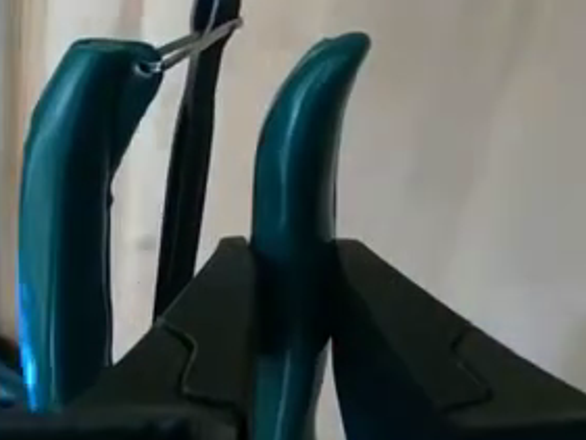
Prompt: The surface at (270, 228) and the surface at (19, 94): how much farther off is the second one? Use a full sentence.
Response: Relative to the surface at (270, 228), the surface at (19, 94) is further back by 25.2 centimetres.

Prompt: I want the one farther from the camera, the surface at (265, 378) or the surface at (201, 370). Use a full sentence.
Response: Of the surface at (265, 378) and the surface at (201, 370), the camera is farther from the surface at (265, 378).

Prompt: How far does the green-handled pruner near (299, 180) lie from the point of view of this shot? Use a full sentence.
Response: The distance from the camera to the green-handled pruner near (299, 180) is 9.8 centimetres.

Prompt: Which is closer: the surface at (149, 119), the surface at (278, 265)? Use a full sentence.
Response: Between the surface at (149, 119) and the surface at (278, 265), the one more in the foreground is the surface at (278, 265).

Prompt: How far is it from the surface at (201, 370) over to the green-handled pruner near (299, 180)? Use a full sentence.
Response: Going straight from the surface at (201, 370) to the green-handled pruner near (299, 180) covers 3.9 centimetres.

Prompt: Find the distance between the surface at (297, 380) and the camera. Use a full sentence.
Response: The camera is separated from the surface at (297, 380) by 10.5 centimetres.

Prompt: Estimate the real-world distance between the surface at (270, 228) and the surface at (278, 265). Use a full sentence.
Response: The 3D distance between the surface at (270, 228) and the surface at (278, 265) comes to 0.6 centimetres.

